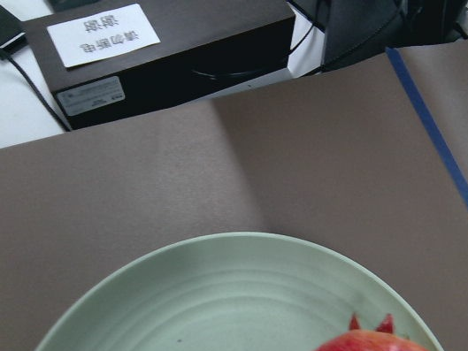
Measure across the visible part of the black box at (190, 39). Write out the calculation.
Real size ~ 21.8 cm
Edges: (44, 75), (294, 15)
Size in the image = sqrt((294 - 44)**2 + (75 - 15)**2) = 257 px
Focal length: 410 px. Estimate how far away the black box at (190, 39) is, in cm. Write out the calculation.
Distance = focal length * real size / size in the image = 410 * 21.8 / 257 = 34.8 cm
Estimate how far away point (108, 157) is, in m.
0.27
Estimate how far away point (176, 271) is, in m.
0.22
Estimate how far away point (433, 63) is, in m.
0.34
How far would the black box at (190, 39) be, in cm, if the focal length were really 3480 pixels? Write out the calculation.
Distance = focal length * real size / size in the image = 3480 * 21.8 / 257 = 295.2 cm
